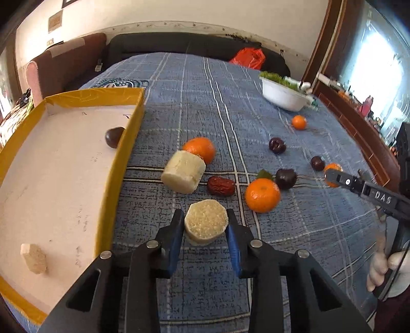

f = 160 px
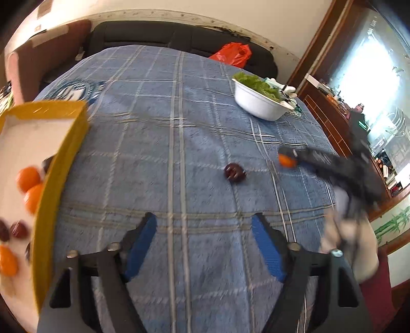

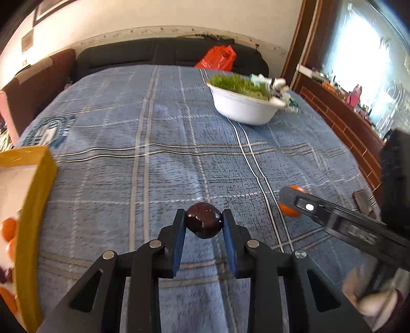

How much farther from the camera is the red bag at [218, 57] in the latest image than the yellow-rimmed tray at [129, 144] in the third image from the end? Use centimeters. 63.0 centimeters
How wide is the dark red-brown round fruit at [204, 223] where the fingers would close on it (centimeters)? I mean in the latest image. 2.9 centimeters
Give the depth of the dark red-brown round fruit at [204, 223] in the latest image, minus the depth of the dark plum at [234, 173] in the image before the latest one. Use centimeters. -8.4 centimeters
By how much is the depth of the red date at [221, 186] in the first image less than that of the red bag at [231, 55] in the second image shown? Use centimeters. 64.9 centimeters
